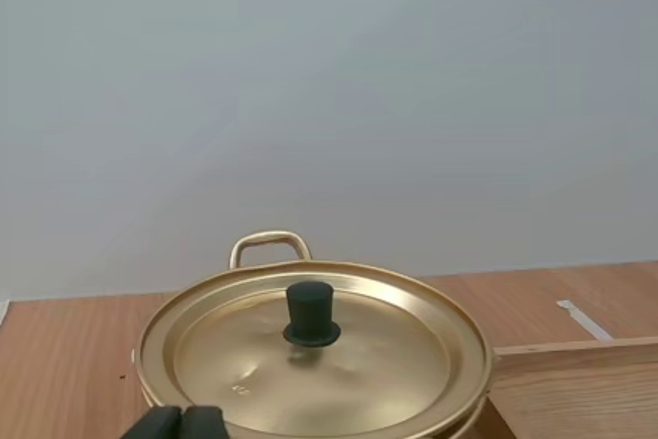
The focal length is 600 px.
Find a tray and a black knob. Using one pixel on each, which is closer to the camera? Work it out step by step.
Tray: pixel (605, 432), depth ≈ 32.3 cm
Black knob: pixel (309, 328), depth ≈ 28.1 cm
Compare the depths: 28.1 < 32.3
Answer: black knob
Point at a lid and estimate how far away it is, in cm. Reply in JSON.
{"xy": [320, 355], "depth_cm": 27.5}
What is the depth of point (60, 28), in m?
0.400
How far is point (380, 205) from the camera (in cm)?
48.1
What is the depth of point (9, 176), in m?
0.442
